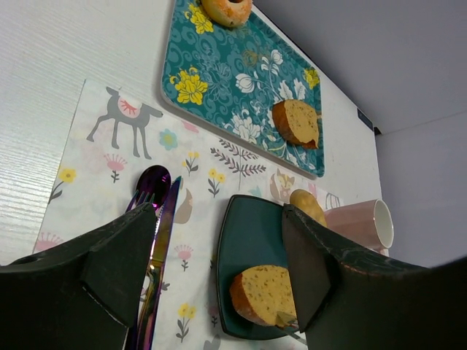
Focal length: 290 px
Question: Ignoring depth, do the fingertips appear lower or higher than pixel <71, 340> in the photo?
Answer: The fingertips are higher in the photo.

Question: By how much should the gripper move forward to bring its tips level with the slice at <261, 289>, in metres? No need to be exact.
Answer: That'd be 0.03 metres.

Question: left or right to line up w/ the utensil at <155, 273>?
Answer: Confirmed: left.

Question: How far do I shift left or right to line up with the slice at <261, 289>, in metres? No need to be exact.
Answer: Looks like 0.05 metres to the right.

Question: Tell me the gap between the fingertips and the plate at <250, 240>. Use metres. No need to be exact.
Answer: The plate at <250, 240> is 0.26 metres away.

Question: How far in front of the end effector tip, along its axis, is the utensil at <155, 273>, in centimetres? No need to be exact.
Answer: The utensil at <155, 273> is 3 centimetres ahead.

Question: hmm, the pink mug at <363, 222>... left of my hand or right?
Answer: The answer is right.

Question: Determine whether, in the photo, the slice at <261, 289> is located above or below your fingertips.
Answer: In the photo, the slice at <261, 289> is below the fingertips.

